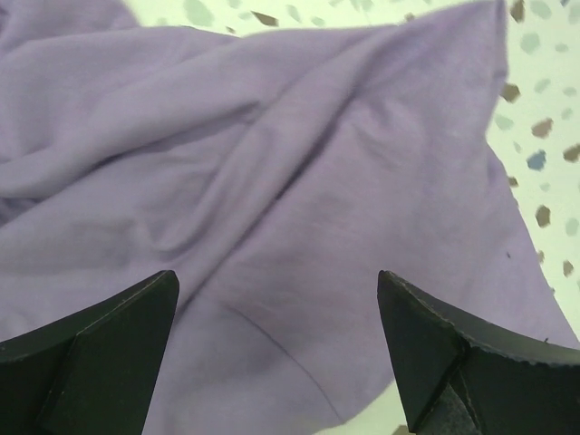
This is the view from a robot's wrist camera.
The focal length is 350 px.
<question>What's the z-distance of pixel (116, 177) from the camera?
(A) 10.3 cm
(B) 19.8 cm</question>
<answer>B</answer>
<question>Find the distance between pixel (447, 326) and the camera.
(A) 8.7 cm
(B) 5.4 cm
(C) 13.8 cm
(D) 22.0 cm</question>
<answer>A</answer>
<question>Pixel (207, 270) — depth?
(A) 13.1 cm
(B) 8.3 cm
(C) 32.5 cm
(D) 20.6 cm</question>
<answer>D</answer>
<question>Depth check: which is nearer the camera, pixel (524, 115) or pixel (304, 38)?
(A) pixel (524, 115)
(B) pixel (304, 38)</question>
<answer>B</answer>
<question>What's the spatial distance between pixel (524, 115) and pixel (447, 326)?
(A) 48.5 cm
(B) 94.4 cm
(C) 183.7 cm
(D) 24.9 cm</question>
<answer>D</answer>
